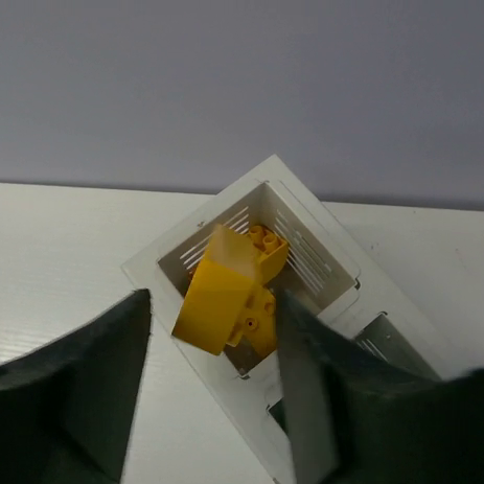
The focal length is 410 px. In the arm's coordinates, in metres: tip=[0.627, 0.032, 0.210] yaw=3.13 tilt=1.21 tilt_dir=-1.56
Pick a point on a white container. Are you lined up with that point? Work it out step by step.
White container: pixel (329, 272)
Going straight down, the gripper lands at: (211, 299)
Gap right in the image: about 0.059 m
Gap up in the image: about 0.033 m
Image right, in the arm's axes = (cos(yaw), sin(yaw)) = (cos(3.13), sin(3.13)) = (-1.000, 0.012)
Image up, in the arm's axes = (-sin(yaw), cos(yaw)) = (-0.012, -1.000)
Move = gap right * image right + gap up * image up = 0.059 * (-1.000, 0.012) + 0.033 * (-0.012, -1.000) = (-0.059, -0.032) m
Target = tip + move = (0.627, 0.032) + (-0.059, -0.032) = (0.568, 0.000) m
Length of the move = sqrt((-0.059)^2 + (-0.032)^2) = 0.067 m
Lined up (within 0.02 m)? 0.067 >= 0.02, so no
